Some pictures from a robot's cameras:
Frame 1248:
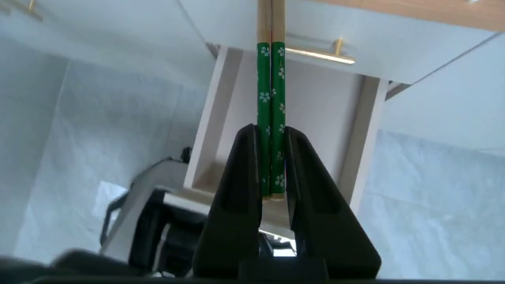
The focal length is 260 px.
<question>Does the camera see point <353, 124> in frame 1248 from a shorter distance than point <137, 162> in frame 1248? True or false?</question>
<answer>True.</answer>
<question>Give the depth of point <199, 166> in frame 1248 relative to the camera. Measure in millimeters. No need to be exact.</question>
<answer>Approx. 544 mm.</answer>
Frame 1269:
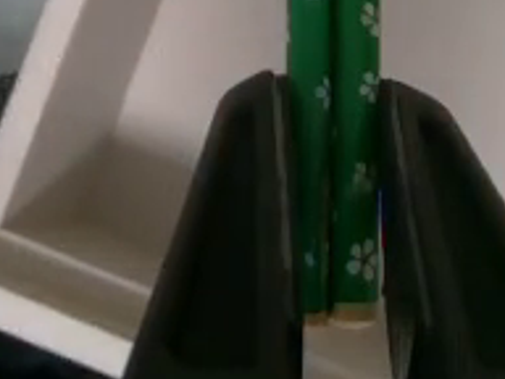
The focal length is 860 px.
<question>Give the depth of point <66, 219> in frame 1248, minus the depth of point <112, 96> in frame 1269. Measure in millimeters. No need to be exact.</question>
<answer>607 mm.</answer>
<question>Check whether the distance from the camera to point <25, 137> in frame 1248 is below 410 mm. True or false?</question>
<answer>False.</answer>
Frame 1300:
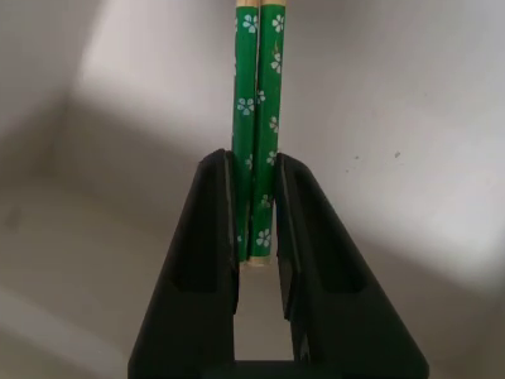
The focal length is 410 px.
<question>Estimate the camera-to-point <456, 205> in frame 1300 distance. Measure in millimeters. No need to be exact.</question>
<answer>Approx. 268 mm.</answer>
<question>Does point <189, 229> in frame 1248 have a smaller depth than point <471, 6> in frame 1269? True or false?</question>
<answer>False.</answer>
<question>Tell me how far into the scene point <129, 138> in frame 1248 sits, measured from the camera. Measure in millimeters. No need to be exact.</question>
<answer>Approx. 1089 mm.</answer>
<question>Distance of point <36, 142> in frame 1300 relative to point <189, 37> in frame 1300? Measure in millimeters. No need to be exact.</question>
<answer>Approx. 115 mm.</answer>
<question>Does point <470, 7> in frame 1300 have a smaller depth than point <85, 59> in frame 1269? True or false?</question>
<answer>True.</answer>
